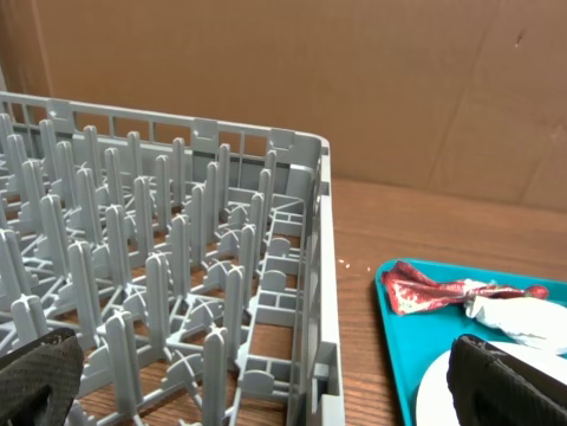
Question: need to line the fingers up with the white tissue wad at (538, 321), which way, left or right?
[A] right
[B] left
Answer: A

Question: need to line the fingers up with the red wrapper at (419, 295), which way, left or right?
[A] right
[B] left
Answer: A

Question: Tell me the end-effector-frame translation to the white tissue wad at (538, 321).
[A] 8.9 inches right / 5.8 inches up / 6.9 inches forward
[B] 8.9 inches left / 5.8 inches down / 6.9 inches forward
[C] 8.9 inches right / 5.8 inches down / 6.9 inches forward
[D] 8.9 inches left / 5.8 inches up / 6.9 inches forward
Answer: C

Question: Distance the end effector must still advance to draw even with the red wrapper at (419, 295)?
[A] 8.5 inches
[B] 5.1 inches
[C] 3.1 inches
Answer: A

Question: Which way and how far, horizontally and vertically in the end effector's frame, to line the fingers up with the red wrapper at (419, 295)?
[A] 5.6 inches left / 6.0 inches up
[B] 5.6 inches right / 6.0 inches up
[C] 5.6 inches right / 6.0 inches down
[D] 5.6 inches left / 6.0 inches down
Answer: C

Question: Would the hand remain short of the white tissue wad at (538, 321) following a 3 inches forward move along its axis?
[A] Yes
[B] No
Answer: A

